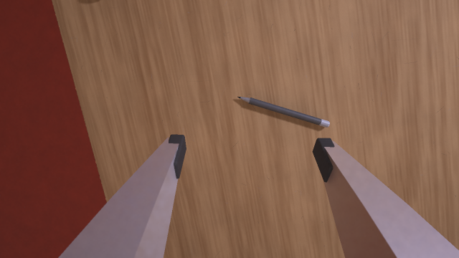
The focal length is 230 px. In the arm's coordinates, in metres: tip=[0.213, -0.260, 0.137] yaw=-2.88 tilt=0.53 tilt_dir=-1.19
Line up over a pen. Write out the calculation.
Pen: pixel (286, 111)
Spot straight below the gripper: (247, 115)
Gap right in the image ~ 0.044 m
Gap up in the image ~ 0.007 m
Image right, in the arm's axes = (cos(yaw), sin(yaw)) = (cos(-2.88), sin(-2.88)) = (-0.966, -0.259)
Image up, in the arm's axes = (-sin(yaw), cos(yaw)) = (0.259, -0.966)
Move = gap right * image right + gap up * image up = 0.044 * (-0.966, -0.259) + 0.007 * (0.259, -0.966) = (-0.041, -0.018) m
Target = tip + move = (0.213, -0.260) + (-0.041, -0.018) = (0.172, -0.278) m
Length of the move = sqrt((-0.041)**2 + (-0.018)**2) = 0.045 m
Lined up already (within 0.02 m)? 0.045 >= 0.02, so no
